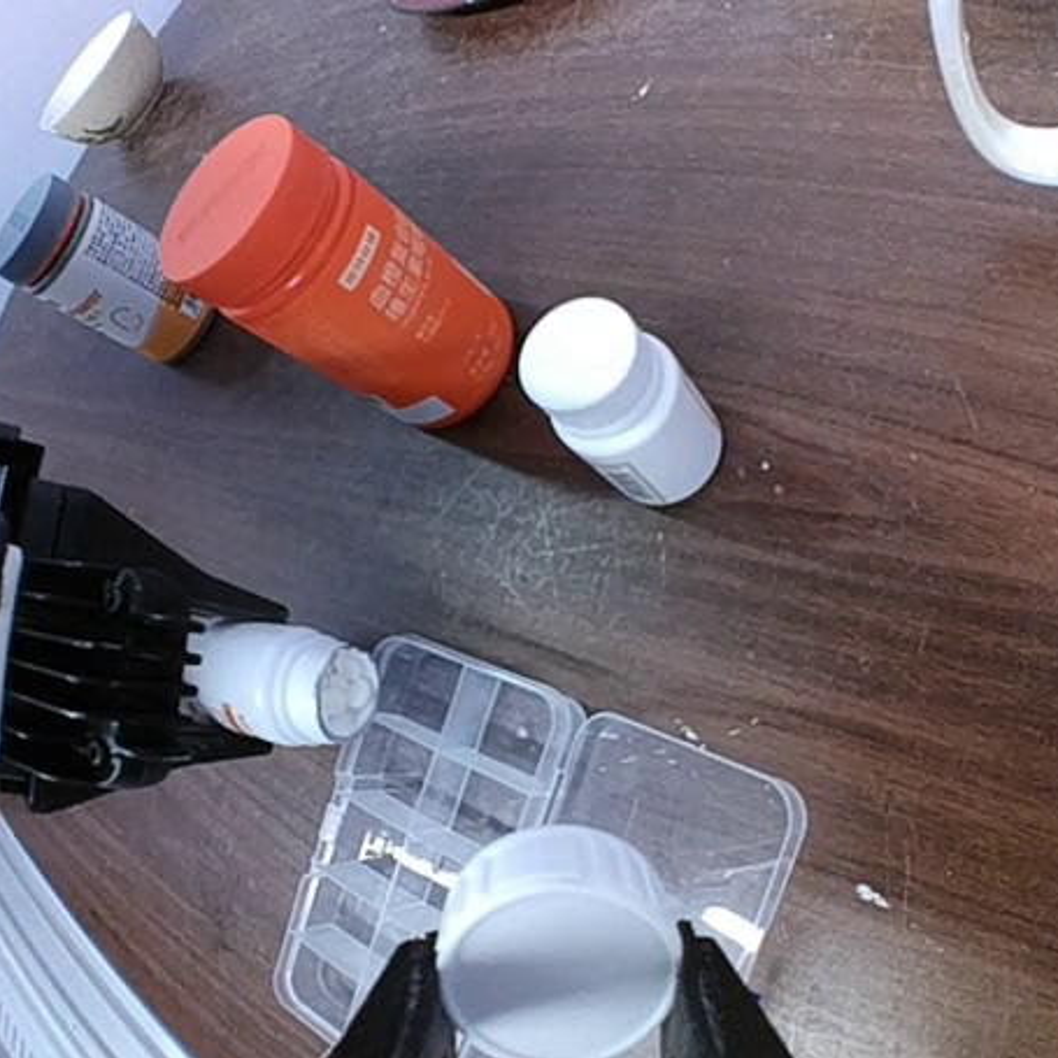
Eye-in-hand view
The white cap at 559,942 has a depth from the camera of 0.08m.
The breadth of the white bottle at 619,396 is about 0.03m.
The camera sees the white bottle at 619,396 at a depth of 0.16m.
